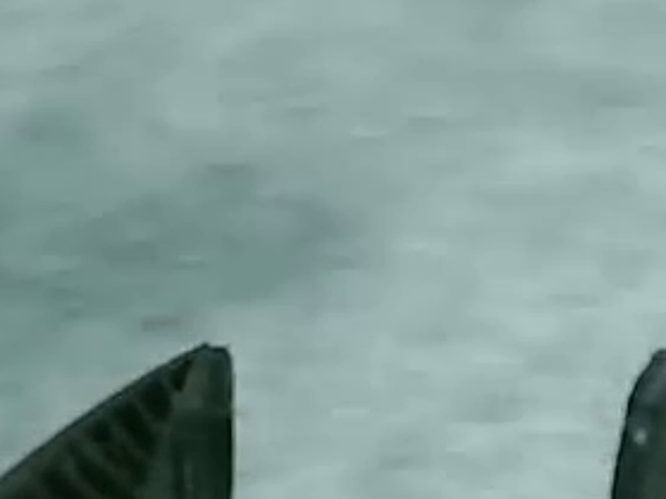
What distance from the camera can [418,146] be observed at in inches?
6.96

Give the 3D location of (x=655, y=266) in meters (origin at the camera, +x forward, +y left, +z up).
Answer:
(0.180, -0.054, -0.003)

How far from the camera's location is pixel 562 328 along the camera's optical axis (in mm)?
182

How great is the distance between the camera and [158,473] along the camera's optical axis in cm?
10.7

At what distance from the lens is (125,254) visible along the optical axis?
18.0 cm

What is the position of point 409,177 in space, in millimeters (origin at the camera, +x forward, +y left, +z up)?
(177, -13, 12)

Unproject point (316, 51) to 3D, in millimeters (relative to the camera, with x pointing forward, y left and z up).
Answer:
(175, 3, 33)

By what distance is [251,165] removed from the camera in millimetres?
177

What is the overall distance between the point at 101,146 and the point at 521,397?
0.082m

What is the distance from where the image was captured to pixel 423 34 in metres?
0.175

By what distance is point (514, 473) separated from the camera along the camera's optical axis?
0.609ft

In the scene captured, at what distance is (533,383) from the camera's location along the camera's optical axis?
0.183 meters

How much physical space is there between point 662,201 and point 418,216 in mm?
40

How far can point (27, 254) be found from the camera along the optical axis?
7.08 inches

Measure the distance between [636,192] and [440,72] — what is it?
38 mm

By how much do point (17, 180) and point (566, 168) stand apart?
91mm

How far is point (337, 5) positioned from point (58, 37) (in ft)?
0.152

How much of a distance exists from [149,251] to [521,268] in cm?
6.2
